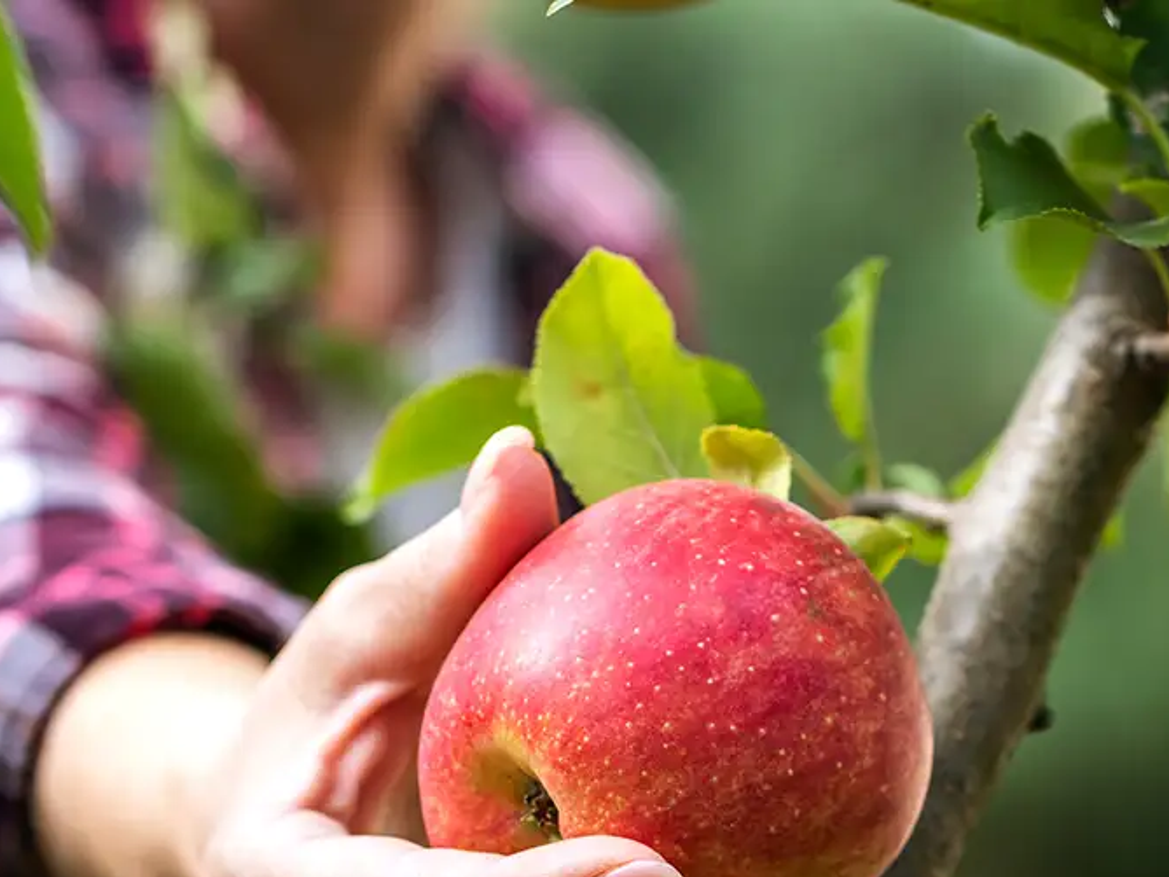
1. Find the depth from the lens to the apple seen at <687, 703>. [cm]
I'd say 40.4 centimetres.
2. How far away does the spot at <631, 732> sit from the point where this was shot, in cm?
About 40.5 centimetres from the camera.
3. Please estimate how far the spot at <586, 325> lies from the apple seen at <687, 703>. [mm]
About 79 millimetres.
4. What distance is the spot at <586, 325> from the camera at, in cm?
The camera is 44.9 centimetres from the spot at <586, 325>.
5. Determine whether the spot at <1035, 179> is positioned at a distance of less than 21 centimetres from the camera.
No.
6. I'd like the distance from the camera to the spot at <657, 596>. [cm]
Somewhere near 41.0 centimetres.
